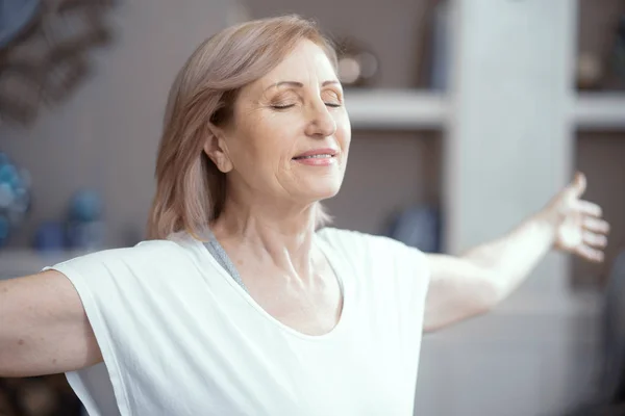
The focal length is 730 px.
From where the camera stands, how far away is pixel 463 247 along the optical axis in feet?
7.82

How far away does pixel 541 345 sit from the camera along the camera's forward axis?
2.41 metres

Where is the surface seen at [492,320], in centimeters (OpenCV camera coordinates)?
(59, 37, 240)

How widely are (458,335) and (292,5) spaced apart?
4.26 ft

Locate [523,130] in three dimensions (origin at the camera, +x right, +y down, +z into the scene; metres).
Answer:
(0.69, -0.25, 2.37)

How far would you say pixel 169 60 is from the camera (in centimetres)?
256

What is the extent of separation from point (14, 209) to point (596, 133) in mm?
2103

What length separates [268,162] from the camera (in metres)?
1.02

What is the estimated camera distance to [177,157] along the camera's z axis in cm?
107

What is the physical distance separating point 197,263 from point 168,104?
25 cm

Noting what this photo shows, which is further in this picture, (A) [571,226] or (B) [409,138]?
(B) [409,138]

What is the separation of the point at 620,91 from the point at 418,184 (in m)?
0.81

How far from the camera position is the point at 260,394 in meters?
0.95

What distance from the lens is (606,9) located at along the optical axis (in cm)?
267

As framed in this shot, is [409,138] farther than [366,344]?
Yes

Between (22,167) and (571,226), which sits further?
(22,167)

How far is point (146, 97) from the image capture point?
258 centimetres

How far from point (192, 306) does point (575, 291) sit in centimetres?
195

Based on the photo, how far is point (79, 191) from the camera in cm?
258

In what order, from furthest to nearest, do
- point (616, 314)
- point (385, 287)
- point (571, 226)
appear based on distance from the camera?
point (616, 314) → point (571, 226) → point (385, 287)

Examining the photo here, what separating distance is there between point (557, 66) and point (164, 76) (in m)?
1.34

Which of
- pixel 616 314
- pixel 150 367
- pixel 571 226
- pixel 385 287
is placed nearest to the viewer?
pixel 150 367

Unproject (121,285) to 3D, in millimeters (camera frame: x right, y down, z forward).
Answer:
(-245, 100, 933)
